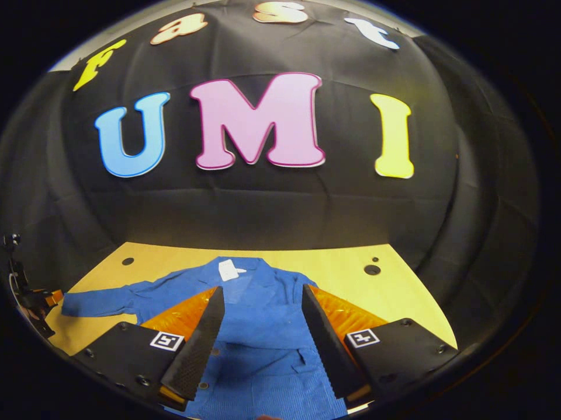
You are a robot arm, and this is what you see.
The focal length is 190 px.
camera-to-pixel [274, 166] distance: 0.494m.
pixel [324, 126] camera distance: 0.447m.
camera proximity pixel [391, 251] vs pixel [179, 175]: Pixel [179, 175].
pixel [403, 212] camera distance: 0.572m.
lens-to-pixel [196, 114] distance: 0.424m.
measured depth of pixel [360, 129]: 0.451m.
